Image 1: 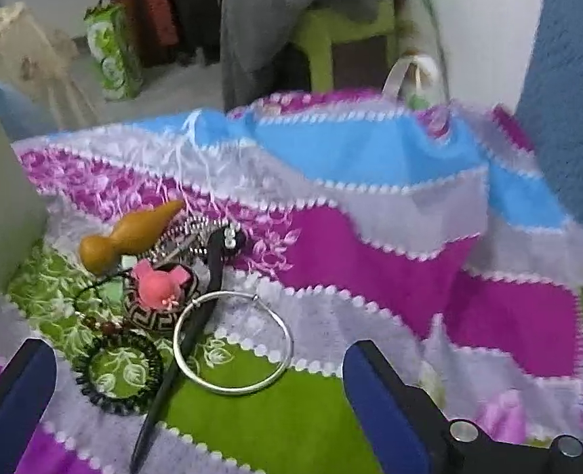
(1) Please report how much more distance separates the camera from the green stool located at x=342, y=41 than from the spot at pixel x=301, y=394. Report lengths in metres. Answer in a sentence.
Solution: The extra depth of the green stool located at x=342, y=41 over the spot at pixel x=301, y=394 is 0.458 m.
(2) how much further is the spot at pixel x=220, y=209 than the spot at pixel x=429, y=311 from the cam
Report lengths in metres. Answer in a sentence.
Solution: Seen from the camera, the spot at pixel x=220, y=209 lies further off than the spot at pixel x=429, y=311 by about 0.076 m.
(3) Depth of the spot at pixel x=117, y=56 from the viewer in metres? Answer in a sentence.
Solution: The spot at pixel x=117, y=56 appears at a camera distance of 1.279 m.
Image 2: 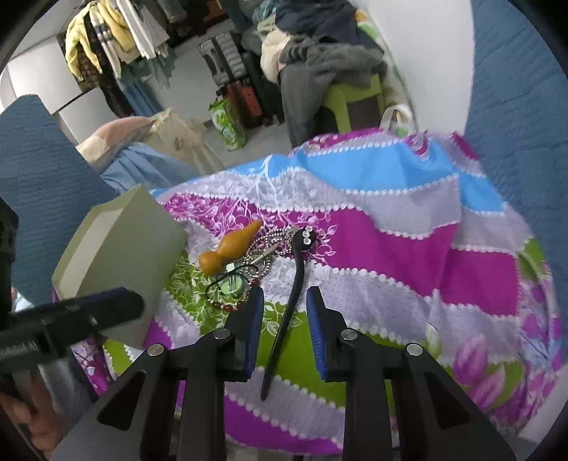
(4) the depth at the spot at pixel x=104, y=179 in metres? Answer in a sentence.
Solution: The range from the camera to the spot at pixel x=104, y=179 is 0.404 m.
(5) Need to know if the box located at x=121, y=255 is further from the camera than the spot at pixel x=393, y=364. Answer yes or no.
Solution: Yes.
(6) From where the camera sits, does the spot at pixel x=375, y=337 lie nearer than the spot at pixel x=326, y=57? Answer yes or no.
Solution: Yes.
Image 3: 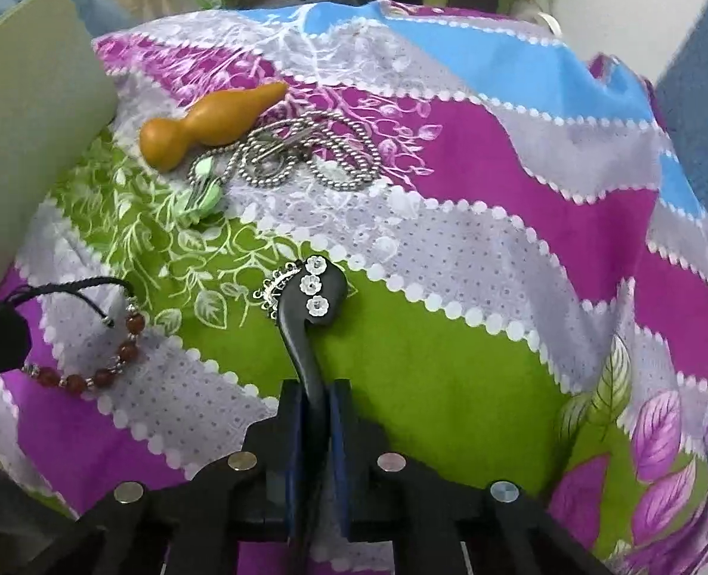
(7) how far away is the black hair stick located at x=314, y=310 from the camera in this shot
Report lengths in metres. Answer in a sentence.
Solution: The camera sees the black hair stick located at x=314, y=310 at a depth of 0.126 m.
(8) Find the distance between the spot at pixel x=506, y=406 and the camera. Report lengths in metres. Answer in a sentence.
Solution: The camera sees the spot at pixel x=506, y=406 at a depth of 0.119 m.
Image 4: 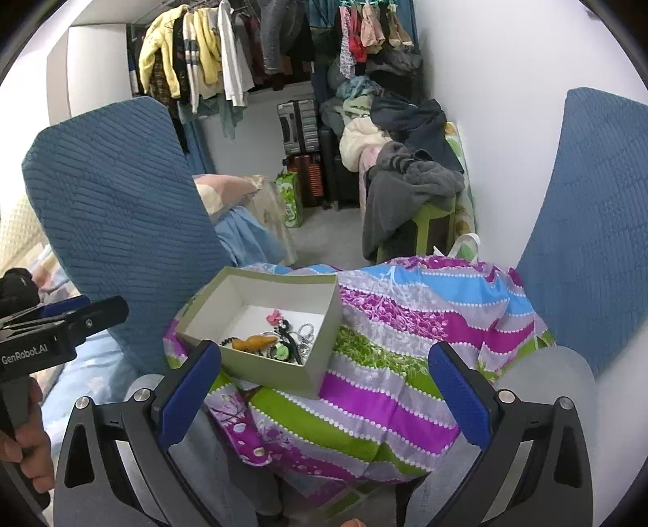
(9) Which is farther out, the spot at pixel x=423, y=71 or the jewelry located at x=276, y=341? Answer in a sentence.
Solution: Given the spot at pixel x=423, y=71 and the jewelry located at x=276, y=341, the farther one from the lens is the spot at pixel x=423, y=71.
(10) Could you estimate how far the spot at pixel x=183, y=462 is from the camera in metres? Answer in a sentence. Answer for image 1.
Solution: The estimated depth of the spot at pixel x=183, y=462 from the camera is 0.180 m.
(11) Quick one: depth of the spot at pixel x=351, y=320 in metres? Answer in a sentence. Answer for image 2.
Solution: The camera is separated from the spot at pixel x=351, y=320 by 0.162 m.
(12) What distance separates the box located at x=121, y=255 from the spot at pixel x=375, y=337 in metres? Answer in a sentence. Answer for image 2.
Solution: The Euclidean distance from the box located at x=121, y=255 to the spot at pixel x=375, y=337 measures 0.257 m.
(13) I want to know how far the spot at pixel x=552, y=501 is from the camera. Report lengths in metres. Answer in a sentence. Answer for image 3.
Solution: Measured from the camera, the spot at pixel x=552, y=501 is 0.104 m away.
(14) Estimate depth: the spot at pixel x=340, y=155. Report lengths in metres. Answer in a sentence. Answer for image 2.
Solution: Looking through the camera, the spot at pixel x=340, y=155 is about 0.270 m away.
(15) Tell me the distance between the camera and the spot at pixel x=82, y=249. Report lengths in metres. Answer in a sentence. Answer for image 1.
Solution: The distance from the camera to the spot at pixel x=82, y=249 comes out to 0.249 m.
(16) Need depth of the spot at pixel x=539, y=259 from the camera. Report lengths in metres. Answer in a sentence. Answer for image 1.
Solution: From the lens, the spot at pixel x=539, y=259 is about 0.252 m away.
